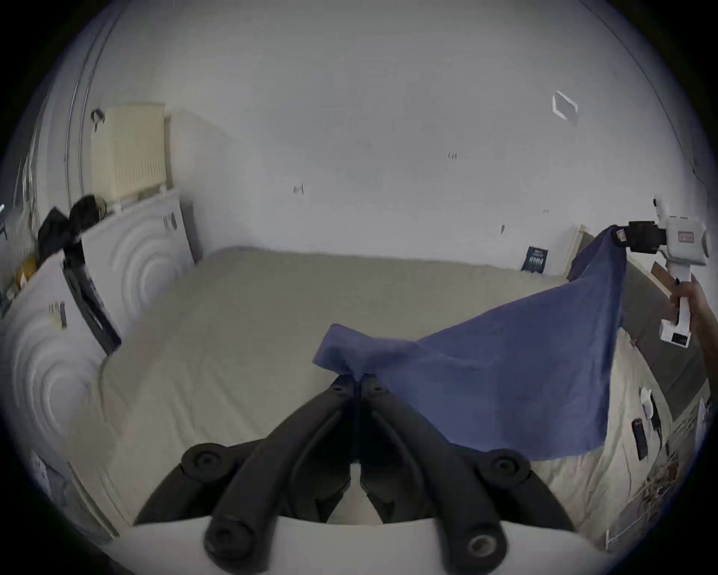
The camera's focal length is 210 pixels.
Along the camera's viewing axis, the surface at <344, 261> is 853mm out.
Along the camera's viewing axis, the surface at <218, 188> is 809mm out.
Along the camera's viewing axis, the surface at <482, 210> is 837mm out.
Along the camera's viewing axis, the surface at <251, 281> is 677mm out.
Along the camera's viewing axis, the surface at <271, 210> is 877mm out.
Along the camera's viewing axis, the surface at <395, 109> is 631mm out.
